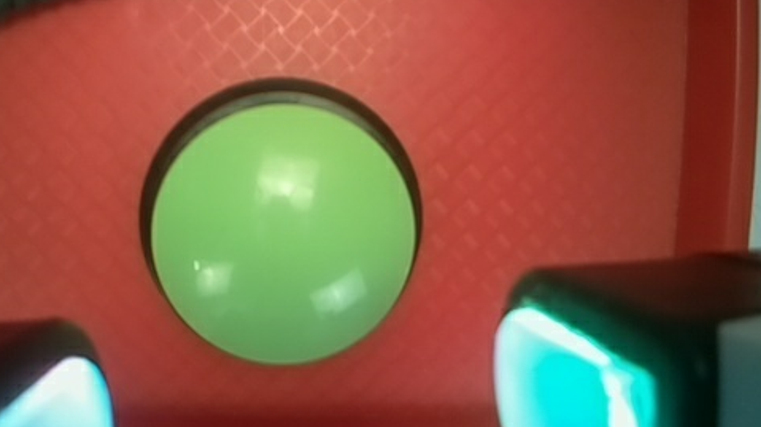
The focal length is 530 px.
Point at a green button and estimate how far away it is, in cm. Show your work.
Pixel: (283, 230)
Edge pixels: (150, 223), (417, 235)
Size in the image = √((417 − 150)² + (235 − 223)²) = 267 px
Real size ≈ 7.1 cm
Depth = focal length × real size ÷ size in the image = 530 × 7.1 ÷ 267 = 14.1 cm
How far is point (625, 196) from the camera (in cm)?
17.8
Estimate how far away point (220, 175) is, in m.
0.137
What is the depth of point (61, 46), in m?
0.164
